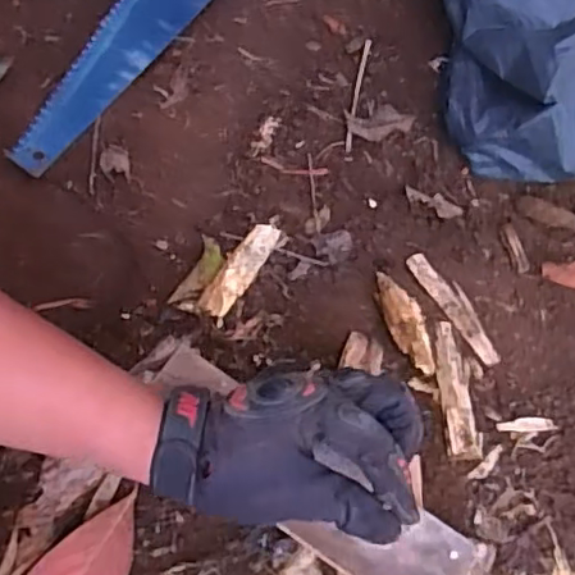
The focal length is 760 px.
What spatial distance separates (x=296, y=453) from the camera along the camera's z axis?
430 mm

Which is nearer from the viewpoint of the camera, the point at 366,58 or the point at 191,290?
the point at 191,290

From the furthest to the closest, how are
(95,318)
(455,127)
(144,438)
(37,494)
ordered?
(455,127) > (95,318) > (37,494) > (144,438)

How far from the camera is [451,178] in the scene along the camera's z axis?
0.634m

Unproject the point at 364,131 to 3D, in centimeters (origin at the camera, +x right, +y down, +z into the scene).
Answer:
(6.6, -13.4, 64.3)

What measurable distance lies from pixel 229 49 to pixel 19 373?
0.368m

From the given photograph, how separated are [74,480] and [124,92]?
304 millimetres

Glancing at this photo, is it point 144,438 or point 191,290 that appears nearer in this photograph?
point 144,438

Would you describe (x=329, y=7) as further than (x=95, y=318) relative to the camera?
Yes

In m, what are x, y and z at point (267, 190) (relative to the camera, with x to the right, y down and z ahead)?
(-0.017, -0.079, 0.613)

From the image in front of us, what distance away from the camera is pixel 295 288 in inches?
23.09

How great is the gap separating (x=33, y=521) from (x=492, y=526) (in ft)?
1.019

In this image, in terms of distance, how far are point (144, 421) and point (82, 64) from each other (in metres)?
0.322

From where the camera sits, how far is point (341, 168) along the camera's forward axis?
0.629 meters

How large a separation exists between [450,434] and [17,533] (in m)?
0.299

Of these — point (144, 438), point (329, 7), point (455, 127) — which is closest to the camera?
point (144, 438)

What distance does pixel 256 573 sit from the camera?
1.672ft

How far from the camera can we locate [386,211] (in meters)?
0.623

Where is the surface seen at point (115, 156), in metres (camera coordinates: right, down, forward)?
(-0.134, -0.102, 0.595)

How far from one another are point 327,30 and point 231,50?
3.60 inches

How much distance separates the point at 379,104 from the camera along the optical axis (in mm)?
658

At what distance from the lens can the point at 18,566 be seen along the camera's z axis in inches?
19.35

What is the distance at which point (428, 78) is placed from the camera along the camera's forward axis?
26.61 inches
